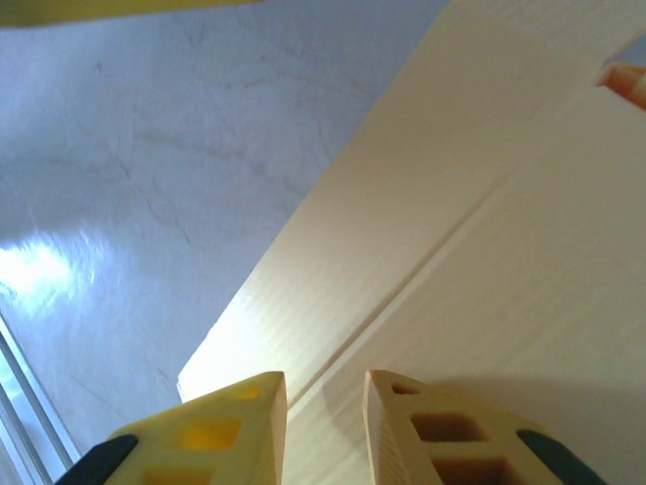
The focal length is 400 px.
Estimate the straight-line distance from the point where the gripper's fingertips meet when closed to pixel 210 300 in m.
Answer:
0.092

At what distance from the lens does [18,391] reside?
254 mm

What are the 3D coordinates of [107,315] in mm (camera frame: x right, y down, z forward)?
(-109, 37, 205)

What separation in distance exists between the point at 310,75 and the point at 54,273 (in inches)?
7.35

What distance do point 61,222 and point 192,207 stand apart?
0.099 m

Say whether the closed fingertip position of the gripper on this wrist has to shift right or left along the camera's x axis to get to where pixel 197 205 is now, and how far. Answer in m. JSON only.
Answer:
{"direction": "left", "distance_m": 0.053}

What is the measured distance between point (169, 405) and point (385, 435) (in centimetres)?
15.2

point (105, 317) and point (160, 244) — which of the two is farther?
point (105, 317)

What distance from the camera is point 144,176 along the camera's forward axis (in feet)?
0.602

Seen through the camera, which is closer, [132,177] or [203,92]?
[203,92]

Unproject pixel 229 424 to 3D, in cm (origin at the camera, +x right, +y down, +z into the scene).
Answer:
(-1.6, 3.2, 7.1)

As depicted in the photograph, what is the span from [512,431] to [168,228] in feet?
0.515

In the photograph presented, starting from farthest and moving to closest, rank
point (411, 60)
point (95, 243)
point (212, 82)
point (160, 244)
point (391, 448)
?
point (95, 243) > point (160, 244) > point (212, 82) > point (411, 60) > point (391, 448)

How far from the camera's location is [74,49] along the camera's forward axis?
200 millimetres

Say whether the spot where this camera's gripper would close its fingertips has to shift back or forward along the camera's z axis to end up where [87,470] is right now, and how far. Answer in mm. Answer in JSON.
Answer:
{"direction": "back", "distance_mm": 38}

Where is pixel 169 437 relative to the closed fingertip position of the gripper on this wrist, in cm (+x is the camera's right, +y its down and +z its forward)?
(-2.6, -0.3, -2.8)

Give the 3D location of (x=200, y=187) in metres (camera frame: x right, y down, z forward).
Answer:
(-0.050, -0.024, 0.168)

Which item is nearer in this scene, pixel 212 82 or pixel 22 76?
pixel 212 82

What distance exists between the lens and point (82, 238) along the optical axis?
0.210m

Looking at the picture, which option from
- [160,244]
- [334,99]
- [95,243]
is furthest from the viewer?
[95,243]

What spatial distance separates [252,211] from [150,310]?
0.077 metres

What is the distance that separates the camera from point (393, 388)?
8.1cm

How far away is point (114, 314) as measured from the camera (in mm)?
202

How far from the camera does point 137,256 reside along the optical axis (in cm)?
19.0

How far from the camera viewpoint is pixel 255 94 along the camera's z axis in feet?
0.497

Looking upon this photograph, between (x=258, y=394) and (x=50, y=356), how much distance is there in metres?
0.216

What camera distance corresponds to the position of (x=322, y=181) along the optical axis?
0.126 meters
